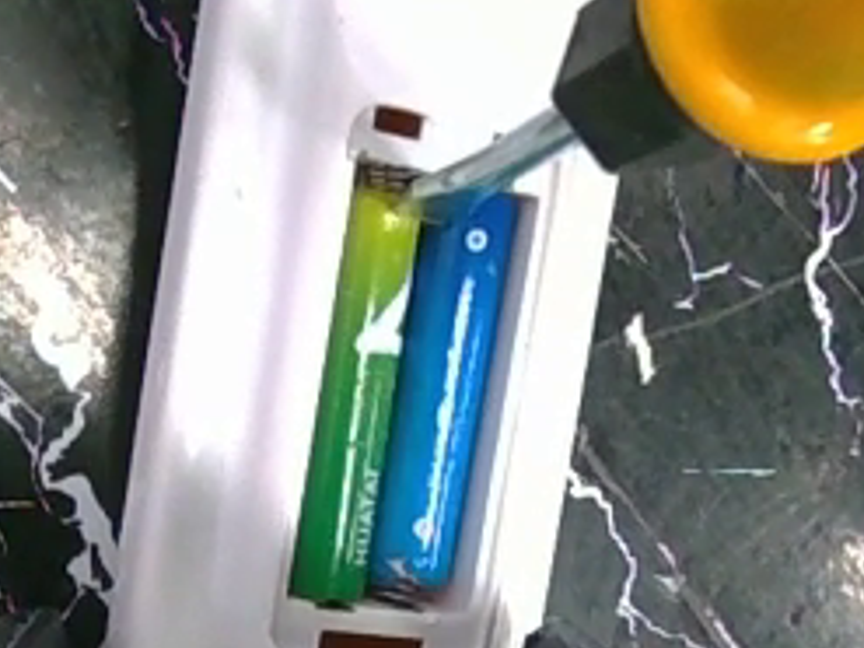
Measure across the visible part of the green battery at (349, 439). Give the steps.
Actual size ≈ 4.7 cm
Opposite edges: (324, 604), (392, 168)
Apparent size = √((392 − 324)² + (604 − 168)²) = 441 px
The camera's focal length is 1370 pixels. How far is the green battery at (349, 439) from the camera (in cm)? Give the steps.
Distance = focal length × actual size ÷ apparent size = 1370 × 4.7 ÷ 441 = 14.6 cm
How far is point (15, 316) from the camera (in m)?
0.147
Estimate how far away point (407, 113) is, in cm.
13.9
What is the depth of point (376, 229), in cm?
14.2
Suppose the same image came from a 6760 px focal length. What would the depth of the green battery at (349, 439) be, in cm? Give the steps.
Distance = focal length × actual size ÷ apparent size = 6760 × 4.7 ÷ 441 = 72.0 cm
